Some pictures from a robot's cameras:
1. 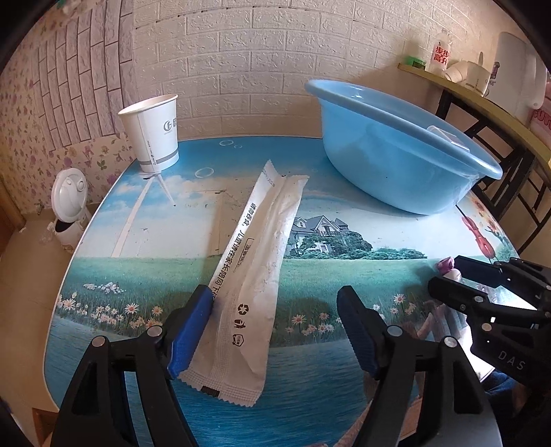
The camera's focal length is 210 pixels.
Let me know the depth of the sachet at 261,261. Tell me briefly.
That's 5.4 inches.

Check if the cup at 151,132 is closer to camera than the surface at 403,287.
No

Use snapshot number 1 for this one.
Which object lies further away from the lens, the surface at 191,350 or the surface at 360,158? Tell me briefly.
The surface at 360,158 is further.

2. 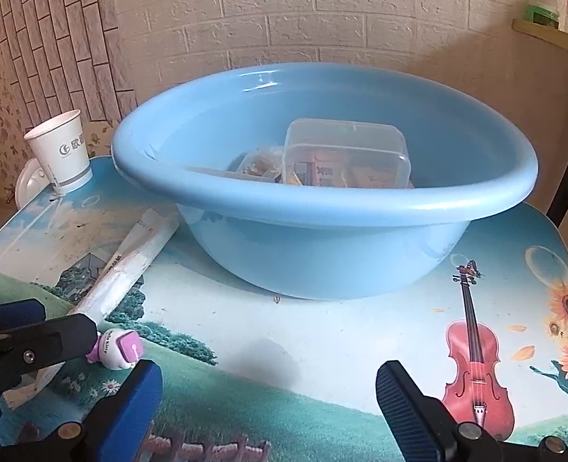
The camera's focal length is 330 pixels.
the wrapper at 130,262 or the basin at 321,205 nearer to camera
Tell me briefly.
The basin.

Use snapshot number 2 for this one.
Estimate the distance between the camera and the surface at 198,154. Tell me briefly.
The camera is 9.6 inches from the surface at 198,154.

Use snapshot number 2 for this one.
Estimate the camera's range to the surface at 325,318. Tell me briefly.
Depth: 6.9 inches.

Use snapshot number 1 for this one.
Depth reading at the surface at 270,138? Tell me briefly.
It's about 11.2 inches away.

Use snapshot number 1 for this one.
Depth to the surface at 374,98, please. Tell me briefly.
The surface at 374,98 sits about 10.2 inches away.

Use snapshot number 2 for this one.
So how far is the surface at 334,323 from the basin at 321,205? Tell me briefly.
My estimate is 3.9 inches.

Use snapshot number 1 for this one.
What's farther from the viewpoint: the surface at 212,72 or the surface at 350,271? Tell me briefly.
The surface at 212,72 is further.

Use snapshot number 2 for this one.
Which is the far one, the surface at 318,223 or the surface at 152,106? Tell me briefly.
It would be the surface at 152,106.

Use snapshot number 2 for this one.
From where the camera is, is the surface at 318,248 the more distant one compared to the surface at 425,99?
No

